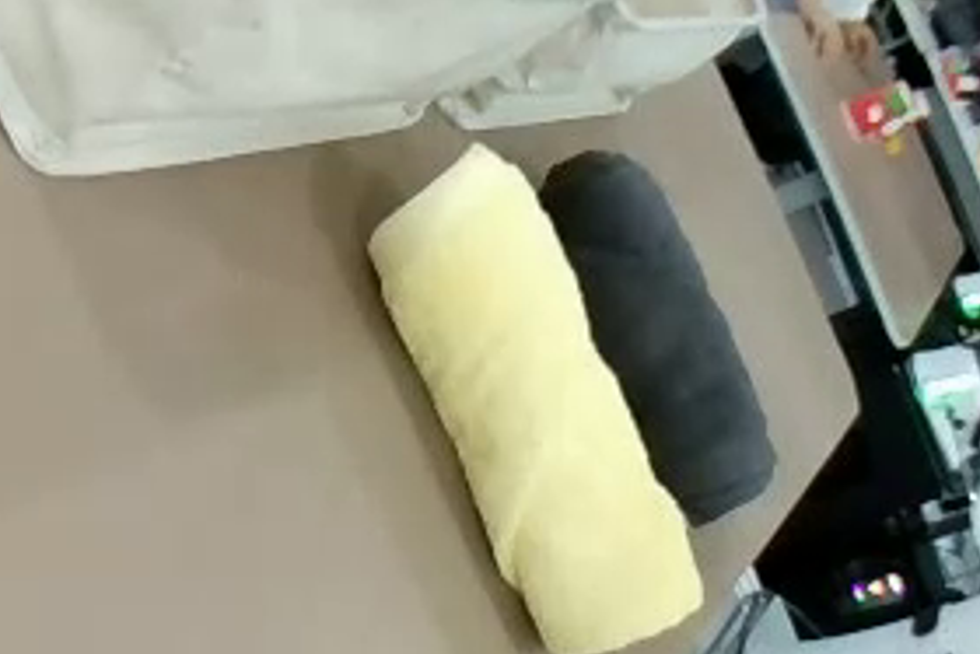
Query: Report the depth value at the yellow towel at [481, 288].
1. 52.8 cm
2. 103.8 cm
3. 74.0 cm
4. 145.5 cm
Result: 1.
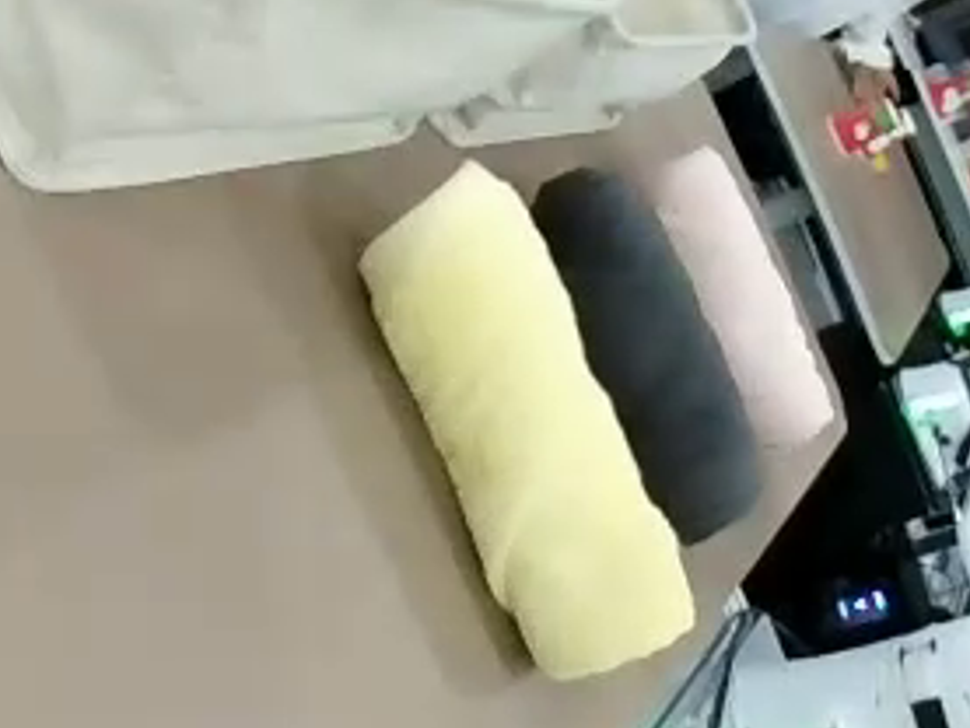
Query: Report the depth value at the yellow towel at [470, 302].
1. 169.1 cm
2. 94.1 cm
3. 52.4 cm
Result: 3.
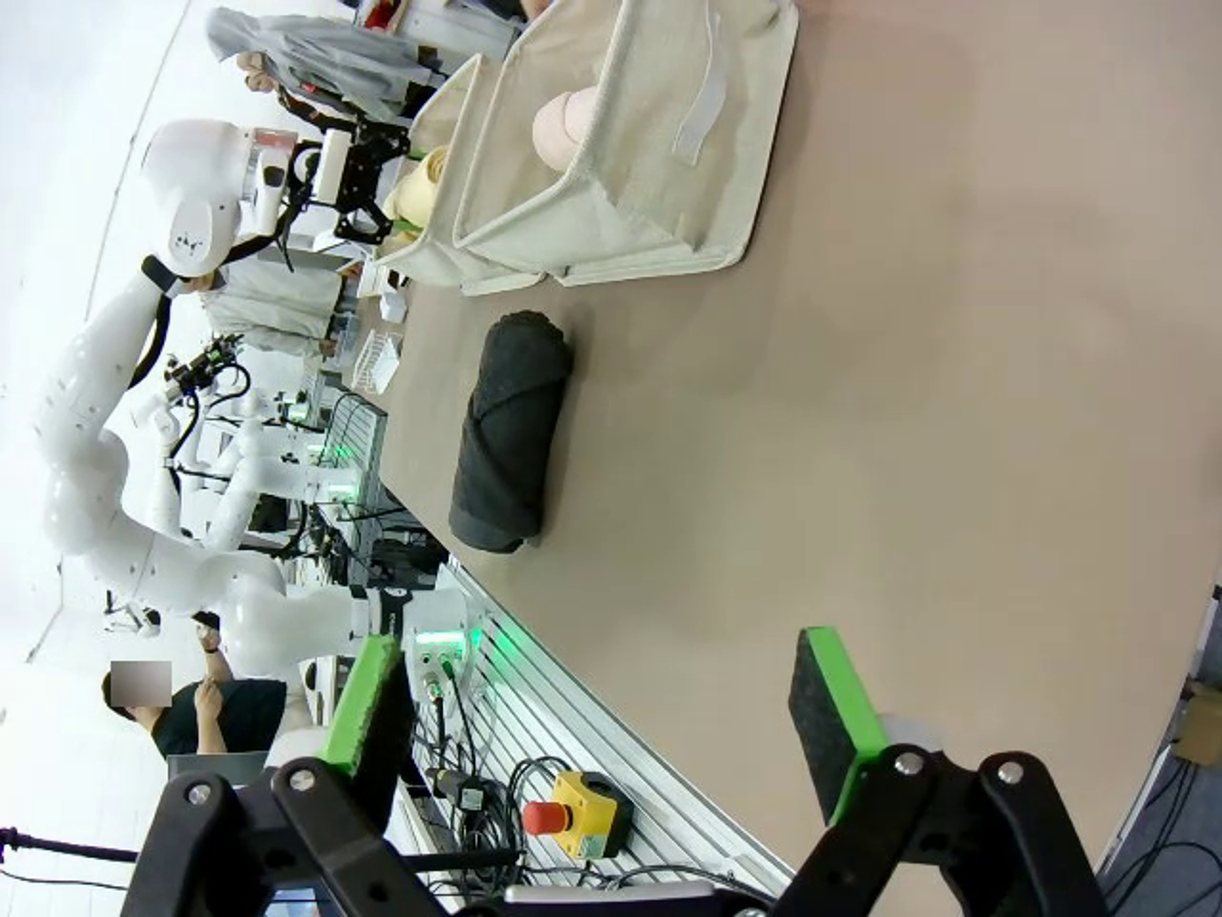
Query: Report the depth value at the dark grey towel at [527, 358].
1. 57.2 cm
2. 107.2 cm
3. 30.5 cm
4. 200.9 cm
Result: 1.
